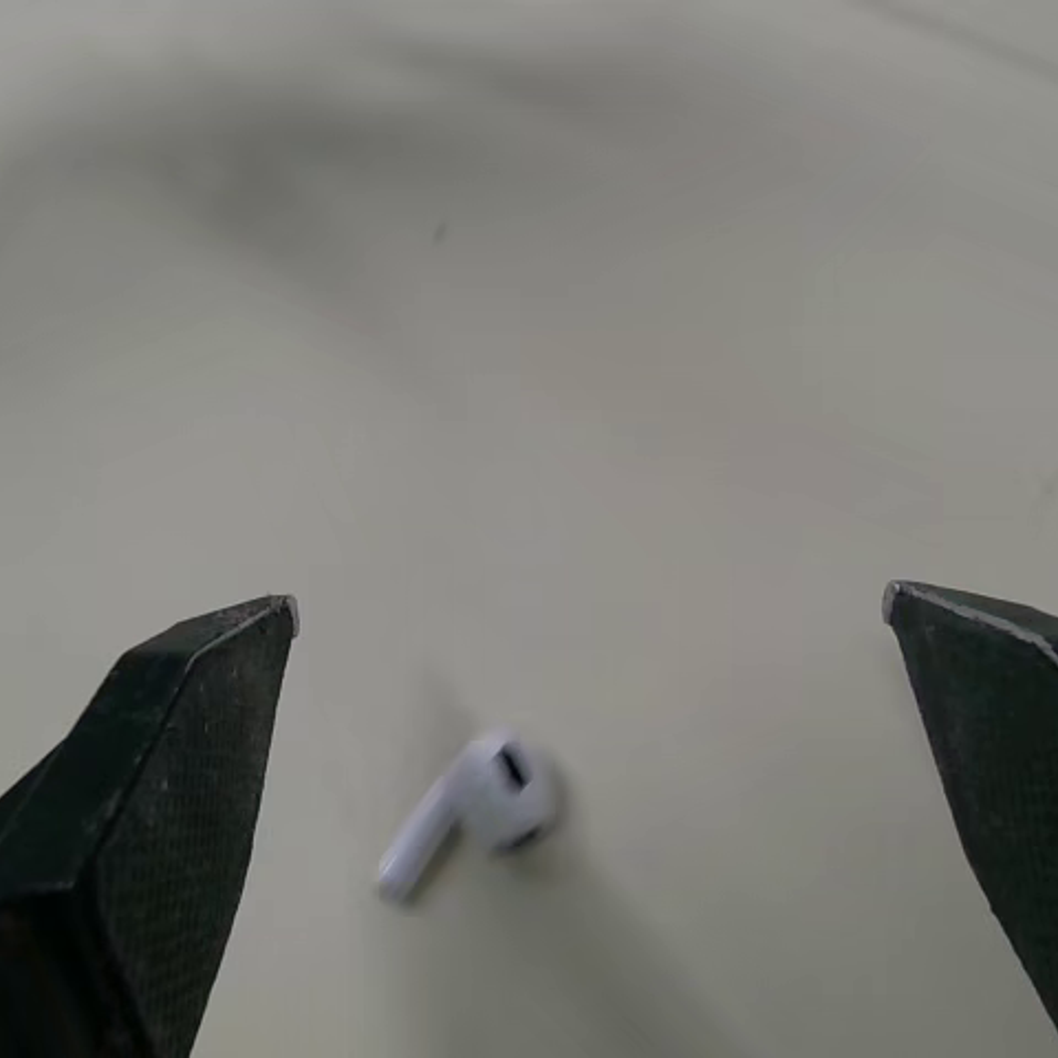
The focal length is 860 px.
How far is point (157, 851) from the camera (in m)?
0.065
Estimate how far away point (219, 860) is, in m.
0.075
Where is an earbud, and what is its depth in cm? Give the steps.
Location: (472, 807)
Opposite edges: (389, 847), (552, 765)
Span in pixels = √((552 - 389)² + (847 - 765)²) = 182 px
Actual span ≈ 2.8 cm
Distance from the camera = focal length · actual span / span in pixels = 860 · 2.8 / 182 = 13.2 cm
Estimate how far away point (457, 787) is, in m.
0.138
